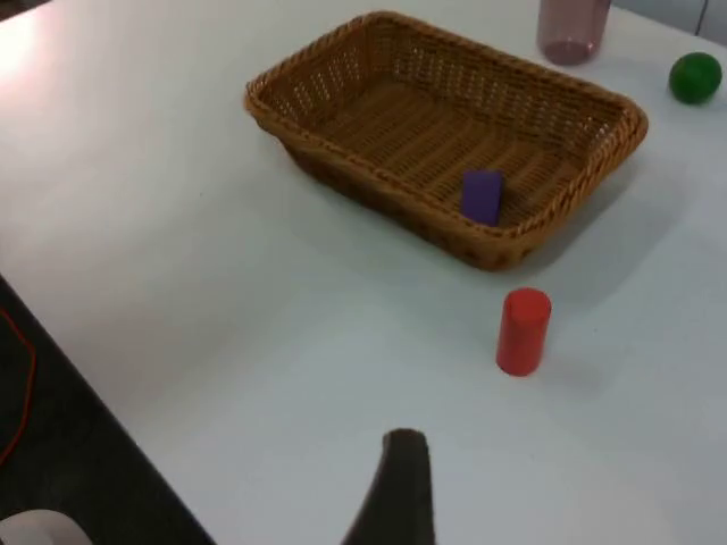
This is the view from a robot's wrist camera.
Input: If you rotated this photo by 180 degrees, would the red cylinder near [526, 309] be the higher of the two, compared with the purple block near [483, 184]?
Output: Yes.
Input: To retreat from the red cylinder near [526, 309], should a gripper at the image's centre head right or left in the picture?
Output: Left.
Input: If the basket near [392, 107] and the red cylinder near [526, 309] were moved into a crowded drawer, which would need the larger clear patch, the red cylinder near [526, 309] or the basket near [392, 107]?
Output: The basket.
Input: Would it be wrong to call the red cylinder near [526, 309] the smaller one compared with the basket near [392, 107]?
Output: No.
